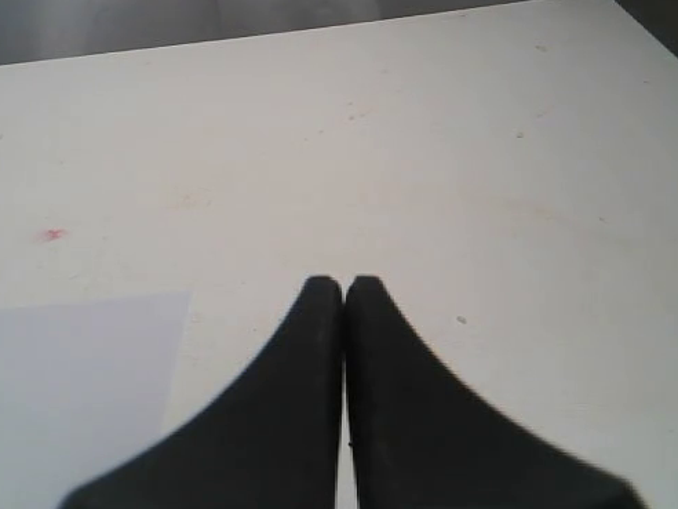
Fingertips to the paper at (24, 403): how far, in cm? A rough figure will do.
Roughly 27 centimeters.
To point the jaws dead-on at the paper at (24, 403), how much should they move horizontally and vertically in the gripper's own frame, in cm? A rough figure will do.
Left: 15 centimeters, then down: 15 centimeters.
